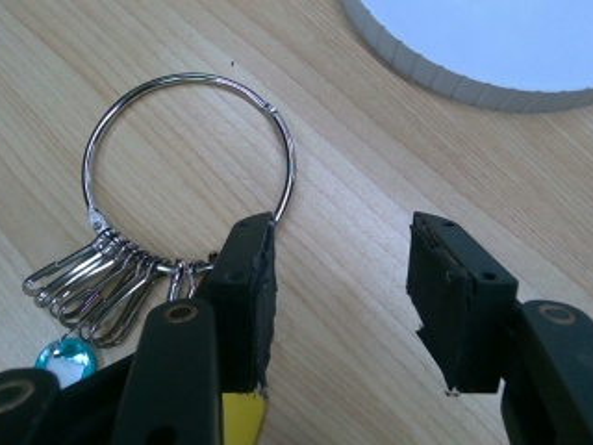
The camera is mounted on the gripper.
the surface at (558, 330) observed depth	6.2cm
camera depth of the surface at (584, 254)	15.6cm
viewer distance to the surface at (76, 358)	14.9cm
depth at the surface at (102, 175)	17.1cm
real distance the surface at (76, 65) to the surface at (558, 330)	20.7cm
